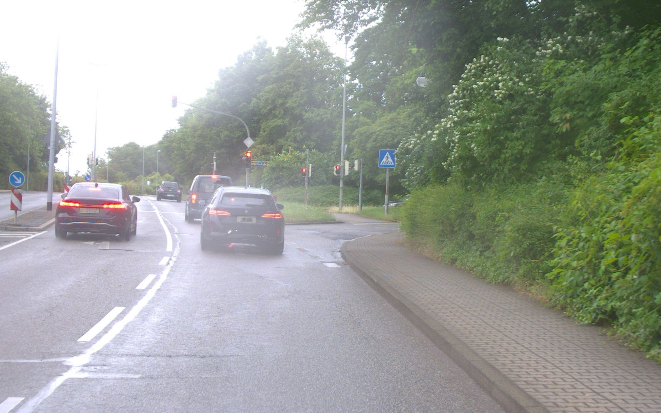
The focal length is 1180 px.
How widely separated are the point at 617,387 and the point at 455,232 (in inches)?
629

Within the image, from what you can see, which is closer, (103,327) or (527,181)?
(103,327)

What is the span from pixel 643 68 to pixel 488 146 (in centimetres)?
331

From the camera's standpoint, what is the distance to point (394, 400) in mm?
8598

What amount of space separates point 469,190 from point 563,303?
11.4 m

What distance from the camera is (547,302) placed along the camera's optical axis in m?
14.6

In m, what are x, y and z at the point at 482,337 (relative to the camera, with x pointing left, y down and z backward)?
(-1.46, 1.25, -11.36)

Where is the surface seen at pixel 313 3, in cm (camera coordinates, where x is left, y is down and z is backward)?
(38, -459, -2690)

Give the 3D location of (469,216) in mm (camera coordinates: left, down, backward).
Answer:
(-2602, 188, -22166)

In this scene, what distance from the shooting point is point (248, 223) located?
86.0ft

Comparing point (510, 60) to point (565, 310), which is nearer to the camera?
point (565, 310)

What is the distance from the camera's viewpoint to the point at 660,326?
9423 mm

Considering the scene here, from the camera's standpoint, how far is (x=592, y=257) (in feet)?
42.5

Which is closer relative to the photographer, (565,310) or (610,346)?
(610,346)

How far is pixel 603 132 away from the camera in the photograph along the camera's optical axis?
18.8 m

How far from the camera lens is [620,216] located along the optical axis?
1226cm

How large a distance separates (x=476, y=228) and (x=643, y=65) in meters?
4.33

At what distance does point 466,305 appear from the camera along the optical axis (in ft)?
47.7

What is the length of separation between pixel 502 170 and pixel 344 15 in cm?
619

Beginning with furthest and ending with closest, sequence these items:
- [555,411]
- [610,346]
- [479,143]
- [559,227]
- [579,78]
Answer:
[479,143] > [579,78] > [559,227] > [610,346] > [555,411]

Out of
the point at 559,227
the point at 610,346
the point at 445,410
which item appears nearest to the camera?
the point at 445,410

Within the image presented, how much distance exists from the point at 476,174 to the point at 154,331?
1156 cm

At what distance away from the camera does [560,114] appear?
20.4 m
